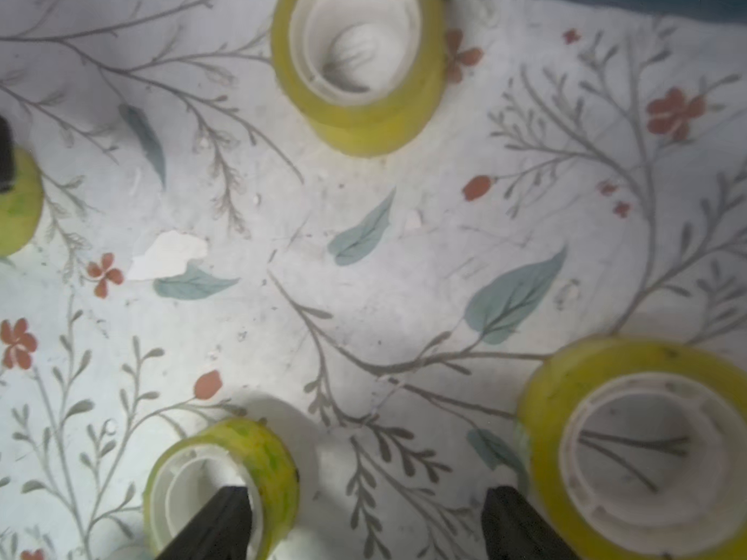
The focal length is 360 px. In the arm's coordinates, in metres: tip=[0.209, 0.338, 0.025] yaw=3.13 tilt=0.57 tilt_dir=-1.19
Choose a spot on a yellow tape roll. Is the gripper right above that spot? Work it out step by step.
Yellow tape roll: pixel (592, 364)
Spot straight below the gripper: (376, 490)
Offset right in the picture ≈ 0.052 m
Offset up in the picture ≈ 0.038 m
Picture right, in the arm's axes = (cos(yaw), sin(yaw)) = (cos(3.13), sin(3.13)) = (-1.000, 0.012)
Picture up, in the arm's axes = (-sin(yaw), cos(yaw)) = (-0.012, -1.000)
Move = offset right · picture right + offset up · picture up = 0.052 · (-1.000, 0.012) + 0.038 · (-0.012, -1.000) = (-0.052, -0.037) m
Goal = tip + move = (0.209, 0.338) + (-0.052, -0.037) = (0.157, 0.301) m
Distance to move = √((-0.052)² + (-0.037)²) = 0.064 m
Lined up (within 0.02 m)? 0.064 ≥ 0.02, so no
